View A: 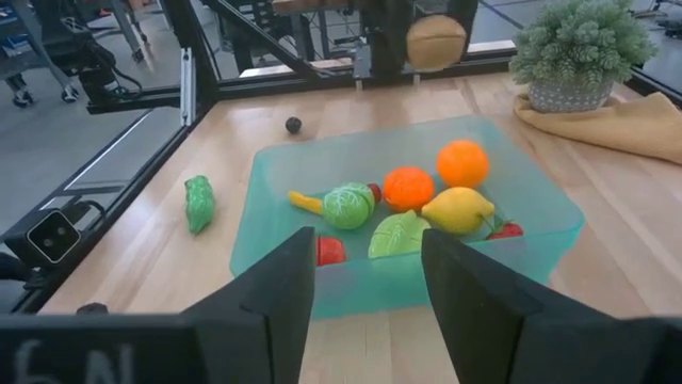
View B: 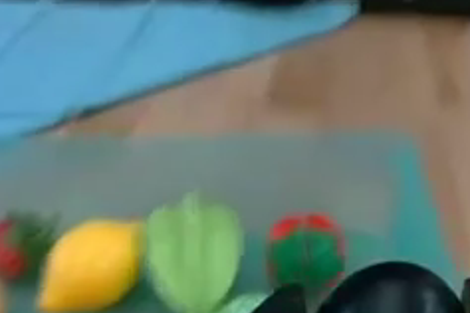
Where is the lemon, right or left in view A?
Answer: Right
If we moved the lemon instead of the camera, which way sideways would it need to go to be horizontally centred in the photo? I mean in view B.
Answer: Right
